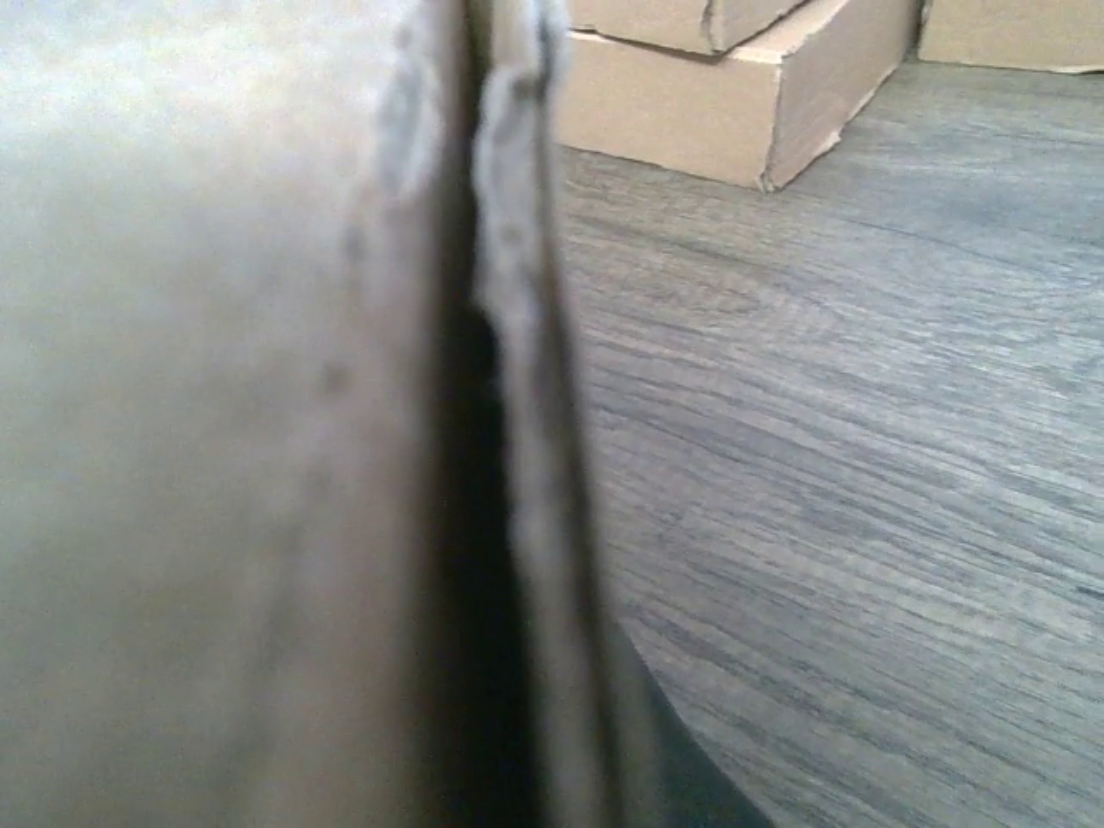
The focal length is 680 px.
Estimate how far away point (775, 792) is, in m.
0.16
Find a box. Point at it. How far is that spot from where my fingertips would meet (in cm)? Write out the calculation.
Where the fingertips would meet: at (559, 657), depth ~ 9.5 cm
Box: at (746, 116), depth ~ 29.6 cm
Ahead = object depth - fingertip depth = 29.6 - 9.5 = 20.1 cm
Right of the fingertips ~ 8.6 cm
Down from the fingertips ~ -16.6 cm
Distance = sqrt(ahead**2 + right**2 + down**2) = sqrt(20.1**2 + 8.6**2 + (-16.6)**2) = 27.5 cm
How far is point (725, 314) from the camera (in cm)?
27.0
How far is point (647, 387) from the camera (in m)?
0.25
